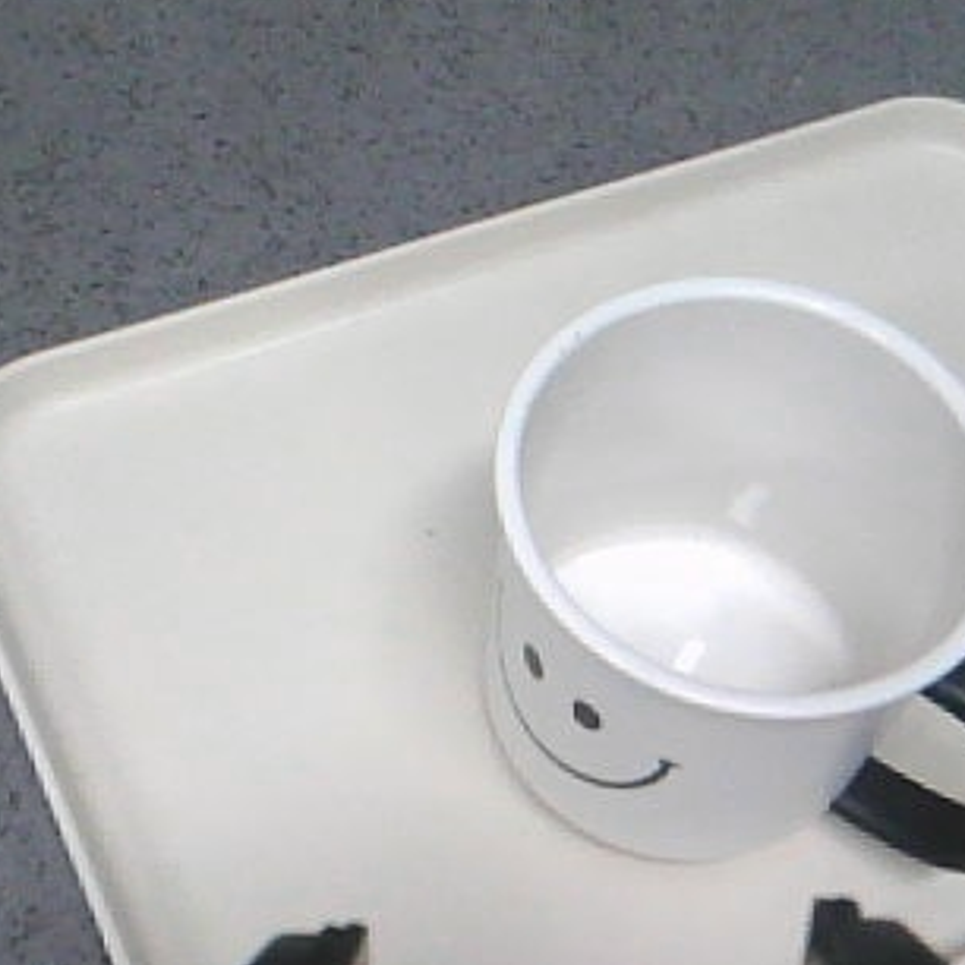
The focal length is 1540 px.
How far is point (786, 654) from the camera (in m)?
0.345
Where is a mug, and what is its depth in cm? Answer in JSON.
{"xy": [761, 506], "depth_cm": 33.4}
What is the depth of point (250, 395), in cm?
37.3
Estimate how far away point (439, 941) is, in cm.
31.7
